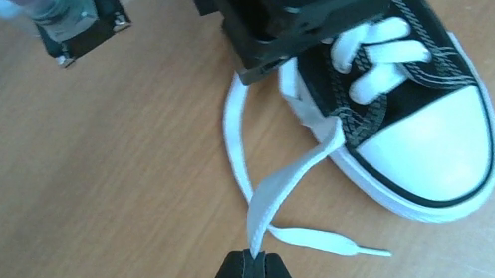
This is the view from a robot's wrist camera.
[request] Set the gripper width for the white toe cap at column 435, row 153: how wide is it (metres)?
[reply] That'd be about 0.054 metres.
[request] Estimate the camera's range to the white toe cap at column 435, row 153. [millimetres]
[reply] Estimated at 182 millimetres.
